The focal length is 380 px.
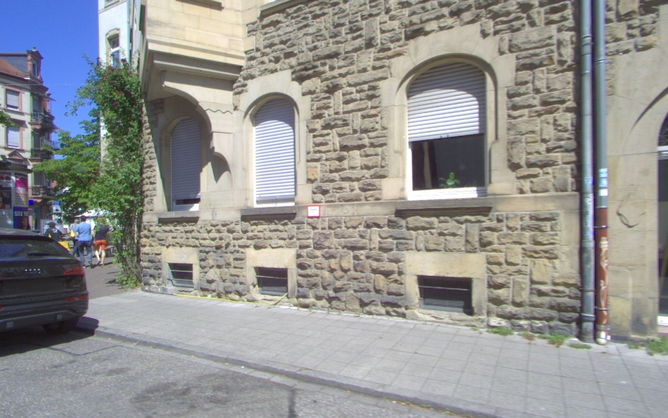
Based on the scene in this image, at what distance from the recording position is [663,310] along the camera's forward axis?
4.75 meters

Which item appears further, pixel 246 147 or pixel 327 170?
pixel 246 147

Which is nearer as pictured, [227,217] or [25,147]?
[227,217]

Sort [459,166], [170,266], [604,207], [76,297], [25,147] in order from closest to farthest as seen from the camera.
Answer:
[604,207] < [76,297] < [170,266] < [459,166] < [25,147]

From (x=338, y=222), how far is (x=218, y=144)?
9.75 feet

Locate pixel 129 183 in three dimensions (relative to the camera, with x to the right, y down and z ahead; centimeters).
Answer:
(-498, -58, 918)

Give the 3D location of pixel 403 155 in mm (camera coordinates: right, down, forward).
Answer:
(1084, -802, 6171)

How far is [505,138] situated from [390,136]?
1.66 m

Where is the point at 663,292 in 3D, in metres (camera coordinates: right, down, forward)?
(3.94, 0.96, 4.73)

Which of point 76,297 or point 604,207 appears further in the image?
point 76,297

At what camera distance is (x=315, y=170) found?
6.80 meters

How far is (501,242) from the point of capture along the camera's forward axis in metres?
5.38

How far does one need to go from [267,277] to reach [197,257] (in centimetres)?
180

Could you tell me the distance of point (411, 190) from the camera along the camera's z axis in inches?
250

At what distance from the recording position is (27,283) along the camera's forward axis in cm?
479

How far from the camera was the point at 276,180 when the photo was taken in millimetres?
7487

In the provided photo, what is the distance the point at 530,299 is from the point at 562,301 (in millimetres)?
368

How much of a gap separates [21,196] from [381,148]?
16.6 m

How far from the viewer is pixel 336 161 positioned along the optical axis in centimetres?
666

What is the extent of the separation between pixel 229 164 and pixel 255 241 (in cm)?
163

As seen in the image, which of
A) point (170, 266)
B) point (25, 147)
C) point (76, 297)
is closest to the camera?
point (76, 297)

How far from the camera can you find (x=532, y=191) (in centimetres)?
530

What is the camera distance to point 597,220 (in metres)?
4.93
